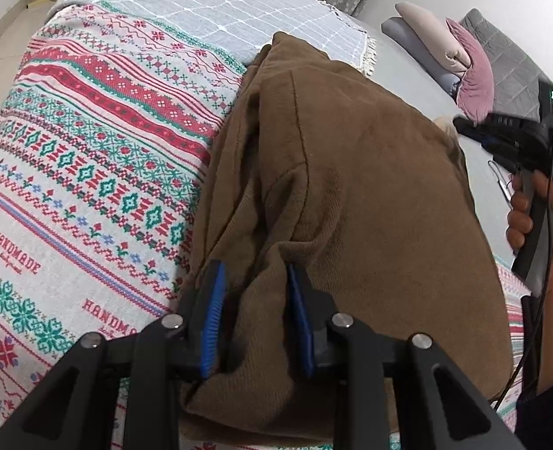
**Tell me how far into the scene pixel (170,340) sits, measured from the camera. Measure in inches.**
2.7 in.

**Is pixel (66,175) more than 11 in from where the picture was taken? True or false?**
False.

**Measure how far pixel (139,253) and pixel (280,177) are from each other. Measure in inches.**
3.2 in.

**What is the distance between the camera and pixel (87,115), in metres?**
0.146 m.

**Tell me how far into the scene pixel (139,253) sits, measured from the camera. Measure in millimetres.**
127 mm.

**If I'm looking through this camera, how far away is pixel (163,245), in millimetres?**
136 mm.

